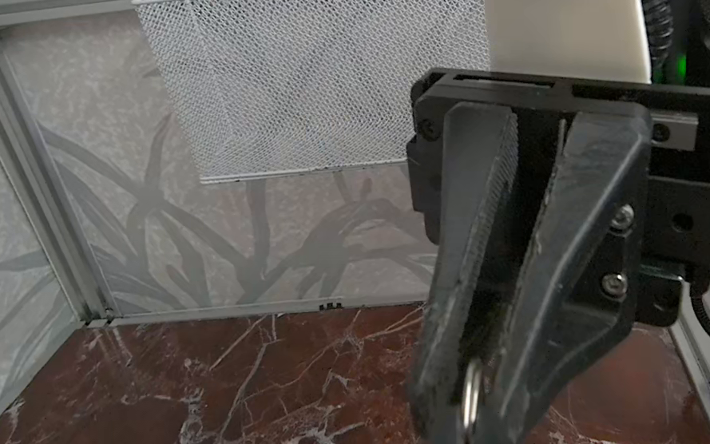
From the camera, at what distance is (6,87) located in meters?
0.698

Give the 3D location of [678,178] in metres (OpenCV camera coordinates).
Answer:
(0.096, -0.011, 0.144)

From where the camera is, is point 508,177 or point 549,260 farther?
point 508,177

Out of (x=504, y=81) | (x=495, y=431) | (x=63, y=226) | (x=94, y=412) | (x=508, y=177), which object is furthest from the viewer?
(x=63, y=226)

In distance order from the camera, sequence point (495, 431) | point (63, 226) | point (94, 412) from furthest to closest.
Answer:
1. point (63, 226)
2. point (94, 412)
3. point (495, 431)

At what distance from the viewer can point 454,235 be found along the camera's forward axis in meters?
0.131

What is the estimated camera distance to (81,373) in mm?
713

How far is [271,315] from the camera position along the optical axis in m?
0.715

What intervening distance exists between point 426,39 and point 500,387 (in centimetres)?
48.3

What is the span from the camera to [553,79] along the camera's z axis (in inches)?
6.27

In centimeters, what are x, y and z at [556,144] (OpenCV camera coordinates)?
(5.8, -2.1, 14.7)

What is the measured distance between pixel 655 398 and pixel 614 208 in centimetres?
44.3

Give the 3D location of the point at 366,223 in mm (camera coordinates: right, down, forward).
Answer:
(21, -2, 721)

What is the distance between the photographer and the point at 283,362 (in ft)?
2.106

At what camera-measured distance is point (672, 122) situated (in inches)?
5.49

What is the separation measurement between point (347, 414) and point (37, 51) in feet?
1.685

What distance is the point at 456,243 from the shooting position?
12.9 centimetres

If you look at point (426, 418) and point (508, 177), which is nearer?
point (426, 418)

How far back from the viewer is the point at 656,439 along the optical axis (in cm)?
45.0

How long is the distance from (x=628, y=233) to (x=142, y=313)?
2.677 feet

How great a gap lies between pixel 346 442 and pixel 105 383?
297mm

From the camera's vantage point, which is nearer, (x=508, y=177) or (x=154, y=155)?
(x=508, y=177)

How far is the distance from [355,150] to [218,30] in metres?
0.185
